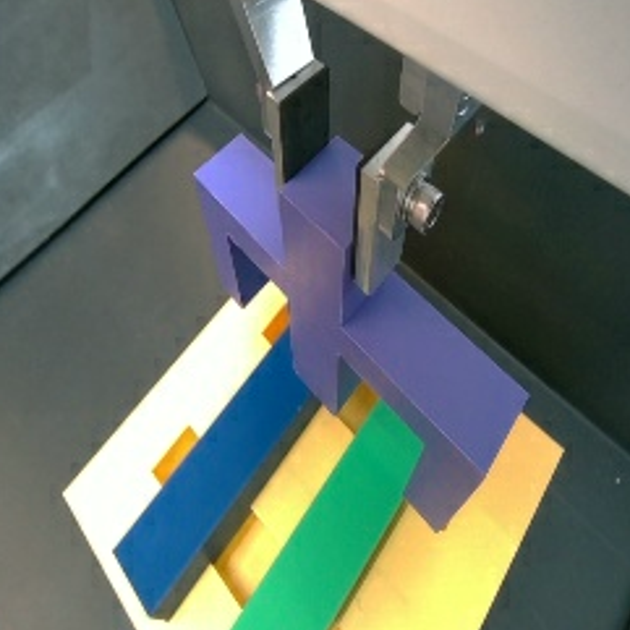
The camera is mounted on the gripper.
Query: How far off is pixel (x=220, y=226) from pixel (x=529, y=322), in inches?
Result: 9.5 in
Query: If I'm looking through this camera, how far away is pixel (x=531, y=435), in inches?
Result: 10.2 in
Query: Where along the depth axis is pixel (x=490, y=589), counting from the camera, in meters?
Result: 0.227 m
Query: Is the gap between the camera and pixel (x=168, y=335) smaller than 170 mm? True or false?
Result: false
